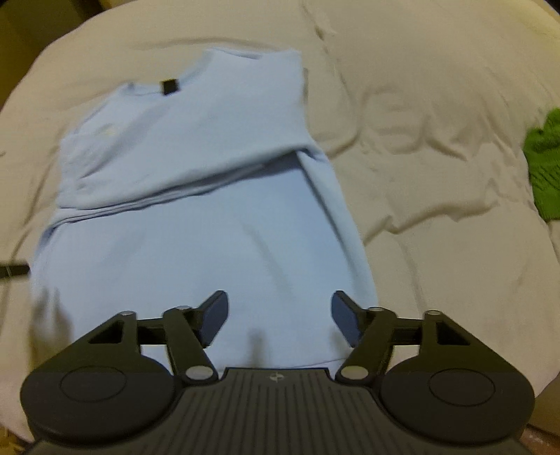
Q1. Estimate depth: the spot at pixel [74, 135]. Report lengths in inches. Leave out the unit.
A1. 13.5

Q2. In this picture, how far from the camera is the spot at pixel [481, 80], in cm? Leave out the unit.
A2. 27.1

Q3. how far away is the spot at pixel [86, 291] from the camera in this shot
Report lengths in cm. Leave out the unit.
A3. 24.3

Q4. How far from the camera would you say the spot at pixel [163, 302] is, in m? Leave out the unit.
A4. 0.235

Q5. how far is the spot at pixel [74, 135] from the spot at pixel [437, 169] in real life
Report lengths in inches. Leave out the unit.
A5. 23.4

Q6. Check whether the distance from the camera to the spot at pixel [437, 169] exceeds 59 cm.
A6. Nope.

